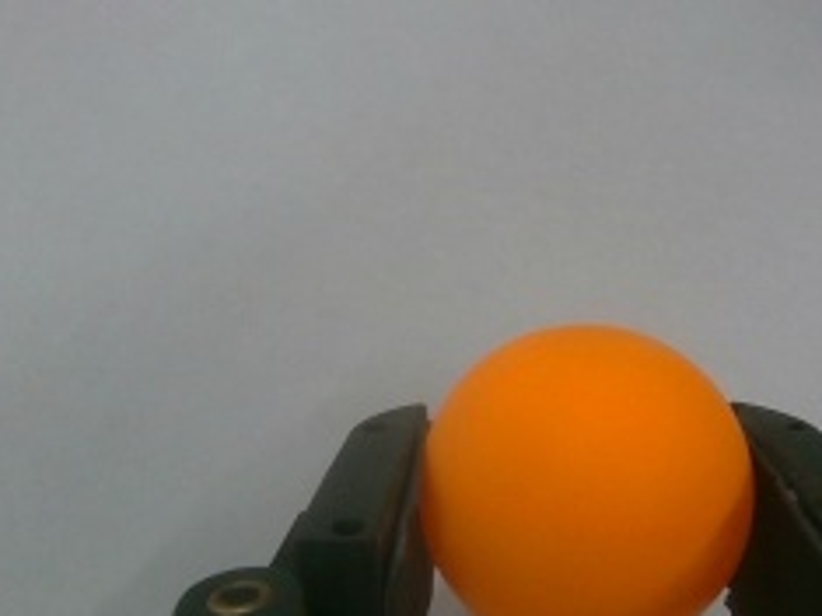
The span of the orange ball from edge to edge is 0.033 m.
